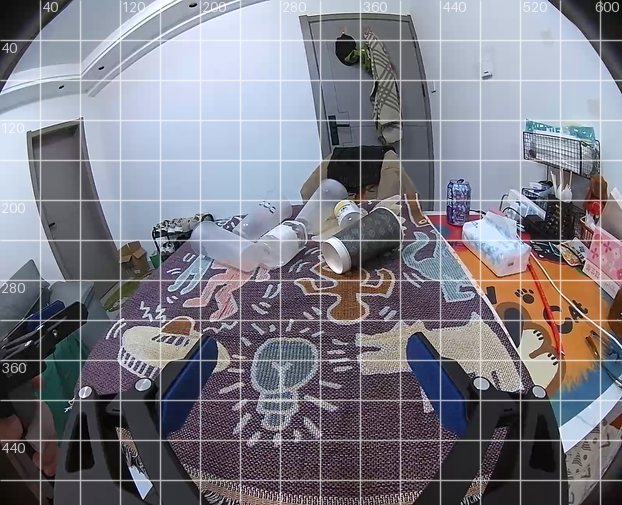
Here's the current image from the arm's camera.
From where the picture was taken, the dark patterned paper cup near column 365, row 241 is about 39 cm away.
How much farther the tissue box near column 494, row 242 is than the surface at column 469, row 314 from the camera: 7 cm.
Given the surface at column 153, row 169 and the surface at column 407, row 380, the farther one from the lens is the surface at column 153, row 169.
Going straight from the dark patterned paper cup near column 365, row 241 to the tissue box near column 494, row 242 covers 24 cm.
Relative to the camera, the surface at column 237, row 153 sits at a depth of 171 cm.
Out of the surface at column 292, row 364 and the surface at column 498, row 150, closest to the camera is the surface at column 292, row 364.
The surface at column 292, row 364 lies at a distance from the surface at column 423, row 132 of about 191 cm.
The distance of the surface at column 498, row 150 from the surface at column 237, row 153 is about 180 cm.
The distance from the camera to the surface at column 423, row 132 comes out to 150 cm.
